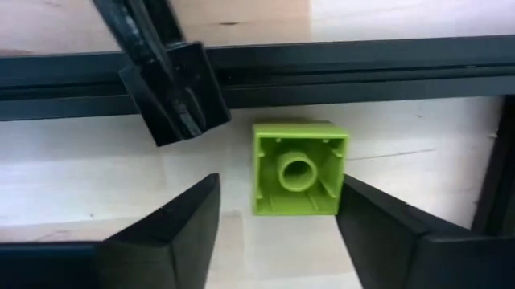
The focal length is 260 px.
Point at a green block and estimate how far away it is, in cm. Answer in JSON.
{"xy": [299, 148], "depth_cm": 9.8}
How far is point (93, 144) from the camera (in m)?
0.110
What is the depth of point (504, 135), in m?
0.115
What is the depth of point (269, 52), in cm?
8.5
